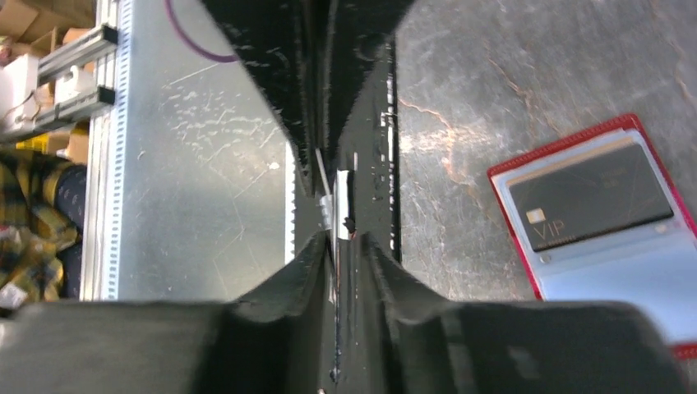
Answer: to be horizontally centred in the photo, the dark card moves left.
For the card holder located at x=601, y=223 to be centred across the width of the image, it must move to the left.
